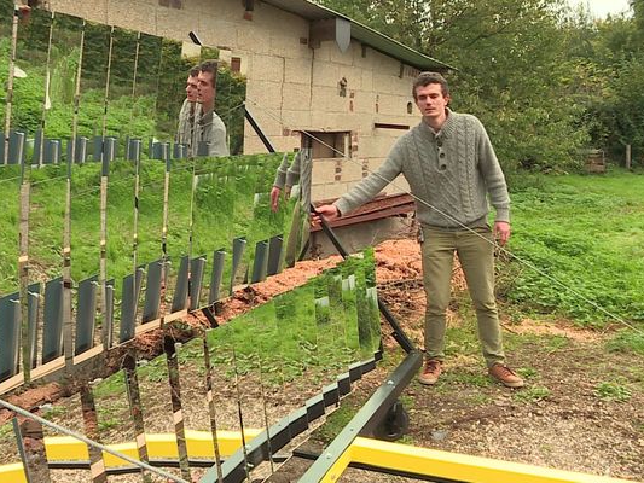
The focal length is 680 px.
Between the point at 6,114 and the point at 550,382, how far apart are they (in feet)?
11.9

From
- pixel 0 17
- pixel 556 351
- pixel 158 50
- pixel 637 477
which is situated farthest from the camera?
pixel 556 351

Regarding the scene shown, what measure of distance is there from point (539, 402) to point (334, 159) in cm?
370

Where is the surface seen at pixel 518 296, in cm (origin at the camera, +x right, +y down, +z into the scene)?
(171, 48, 591)

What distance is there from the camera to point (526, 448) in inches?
128

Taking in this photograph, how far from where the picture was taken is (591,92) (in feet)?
80.0

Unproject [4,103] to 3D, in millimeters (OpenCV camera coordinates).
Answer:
(-618, -269, 1316)

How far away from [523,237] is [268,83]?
4006 mm

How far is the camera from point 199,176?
5.97 feet

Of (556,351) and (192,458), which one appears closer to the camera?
(192,458)

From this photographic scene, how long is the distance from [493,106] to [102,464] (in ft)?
47.5

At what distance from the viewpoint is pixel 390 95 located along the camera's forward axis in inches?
315

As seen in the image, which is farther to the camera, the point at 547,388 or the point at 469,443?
the point at 547,388

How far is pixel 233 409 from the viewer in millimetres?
2182

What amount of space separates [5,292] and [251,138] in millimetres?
3700

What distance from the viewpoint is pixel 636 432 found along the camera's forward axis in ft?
11.3

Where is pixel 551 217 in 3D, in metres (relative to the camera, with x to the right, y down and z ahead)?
(4.11, -0.42, 12.17)

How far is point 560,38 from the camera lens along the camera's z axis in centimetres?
1530

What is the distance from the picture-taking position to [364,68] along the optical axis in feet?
23.7

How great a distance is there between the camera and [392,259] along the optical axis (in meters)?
6.40

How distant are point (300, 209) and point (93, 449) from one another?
3.96 ft

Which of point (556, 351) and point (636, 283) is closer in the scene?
point (556, 351)

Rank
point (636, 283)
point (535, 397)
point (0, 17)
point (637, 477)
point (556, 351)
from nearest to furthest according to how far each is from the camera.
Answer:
point (0, 17), point (637, 477), point (535, 397), point (556, 351), point (636, 283)
